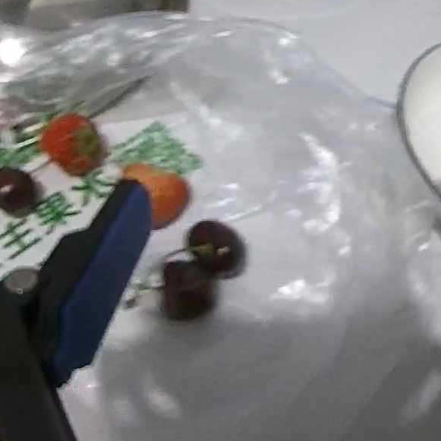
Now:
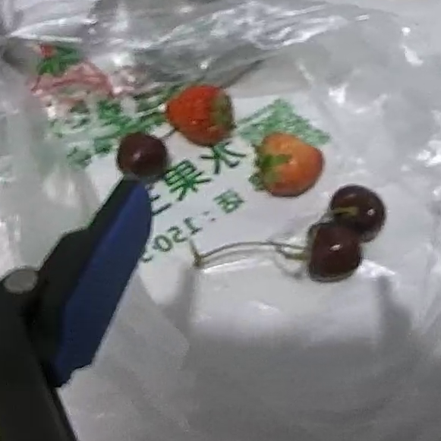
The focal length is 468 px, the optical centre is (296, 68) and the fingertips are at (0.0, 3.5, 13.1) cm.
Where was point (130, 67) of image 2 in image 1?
[3, 99]
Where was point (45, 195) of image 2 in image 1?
out of view
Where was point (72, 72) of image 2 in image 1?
out of view
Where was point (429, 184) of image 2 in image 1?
[301, 214]
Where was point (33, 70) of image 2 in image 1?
out of view
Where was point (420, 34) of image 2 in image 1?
[301, 44]
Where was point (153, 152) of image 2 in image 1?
[23, 186]
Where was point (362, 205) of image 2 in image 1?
[215, 243]
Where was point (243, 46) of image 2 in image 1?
[105, 72]
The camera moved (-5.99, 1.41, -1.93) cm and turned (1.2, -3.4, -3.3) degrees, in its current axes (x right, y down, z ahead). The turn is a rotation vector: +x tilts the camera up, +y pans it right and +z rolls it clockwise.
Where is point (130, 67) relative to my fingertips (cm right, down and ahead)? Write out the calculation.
Match in image 1: (3, 99)
Lens distortion: too large to triangulate
Depth ≈ 25.1 cm
Right of the camera ≈ -9.3 cm
Down from the camera ≈ -0.1 cm
Offset = (right, down, depth) − fingertips = (-9.3, -0.1, 25.1) − (0.0, 3.5, 13.1) = (-9.3, -3.6, 12.0) cm
Is that point where the fingertips would close? no
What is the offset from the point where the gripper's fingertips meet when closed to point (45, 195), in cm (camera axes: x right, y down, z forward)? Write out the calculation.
Match in image 1: out of view, so can't triangulate
Depth ≈ 17.0 cm
Right of the camera ≈ -10.5 cm
Down from the camera ≈ 5.3 cm
Offset = (right, down, depth) − fingertips = (-10.5, 5.3, 17.0) − (0.0, 3.5, 13.1) = (-10.5, 1.8, 3.9) cm
Is that point where the fingertips would close? no
